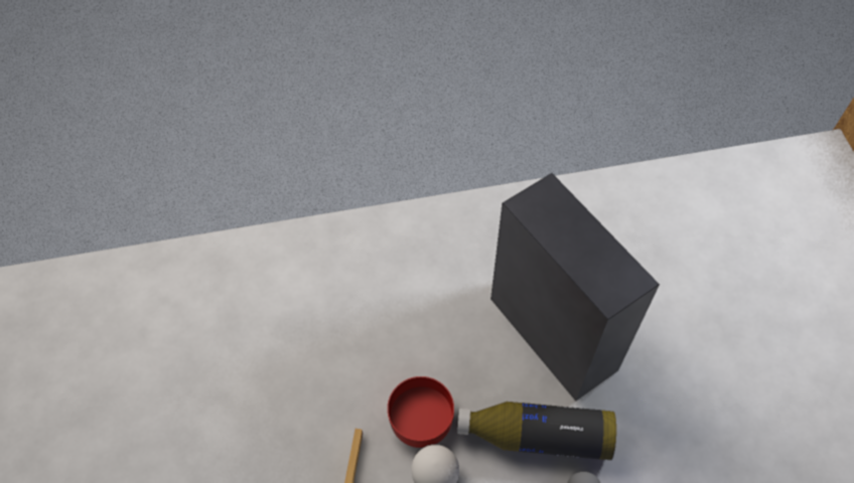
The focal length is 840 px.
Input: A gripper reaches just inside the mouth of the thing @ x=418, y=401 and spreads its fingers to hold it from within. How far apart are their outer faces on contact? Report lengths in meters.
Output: 0.079
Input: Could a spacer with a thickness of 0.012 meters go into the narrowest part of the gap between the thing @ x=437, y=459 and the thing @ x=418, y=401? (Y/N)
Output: N
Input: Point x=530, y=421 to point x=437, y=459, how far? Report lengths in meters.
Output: 0.118
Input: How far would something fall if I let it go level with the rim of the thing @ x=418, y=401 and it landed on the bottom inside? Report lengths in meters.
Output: 0.030
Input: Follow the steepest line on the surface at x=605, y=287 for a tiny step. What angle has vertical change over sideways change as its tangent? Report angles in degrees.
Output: 0
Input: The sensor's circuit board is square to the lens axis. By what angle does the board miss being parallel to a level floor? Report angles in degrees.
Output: 31
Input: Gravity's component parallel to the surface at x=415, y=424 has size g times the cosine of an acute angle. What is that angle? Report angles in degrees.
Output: 90
